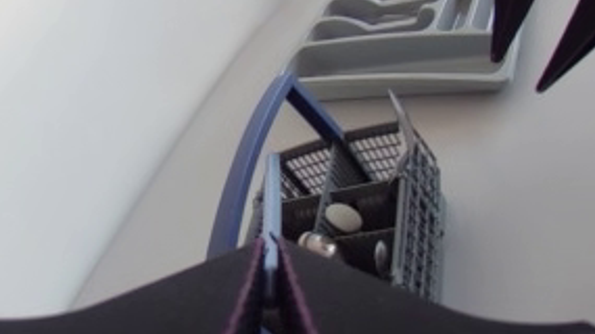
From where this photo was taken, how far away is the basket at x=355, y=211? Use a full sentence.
The basket at x=355, y=211 sits 405 mm from the camera.
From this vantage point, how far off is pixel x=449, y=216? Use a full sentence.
As far as I can tell, pixel x=449, y=216 is 463 mm from the camera.
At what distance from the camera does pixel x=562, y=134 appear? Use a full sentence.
The camera sees pixel x=562, y=134 at a depth of 437 mm.
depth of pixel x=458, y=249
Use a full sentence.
Along the camera's viewing axis, pixel x=458, y=249 is 433 mm out.
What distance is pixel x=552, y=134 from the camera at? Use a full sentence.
From the lens, pixel x=552, y=134 is about 445 mm away.
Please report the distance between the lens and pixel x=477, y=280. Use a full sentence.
The estimated depth of pixel x=477, y=280 from the camera is 401 mm.
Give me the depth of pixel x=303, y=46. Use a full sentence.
From where the picture was taken, pixel x=303, y=46 is about 733 mm away.
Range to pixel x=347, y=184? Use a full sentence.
Relative to the camera, pixel x=347, y=184 sits at a depth of 437 mm.
